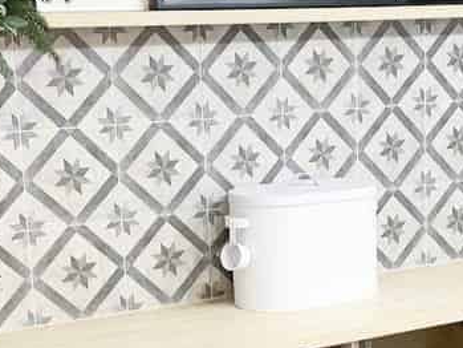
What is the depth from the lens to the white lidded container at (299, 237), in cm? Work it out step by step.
Edge pixels: (219, 251), (378, 251)
Real span across the line of sight ~ 32.5 cm
Span in the image = 378 - 219 = 159 px
Focal length ~ 1320 px
Distance = focal length * real span / span in the image = 1320 * 32.5 / 159 = 269.8 cm
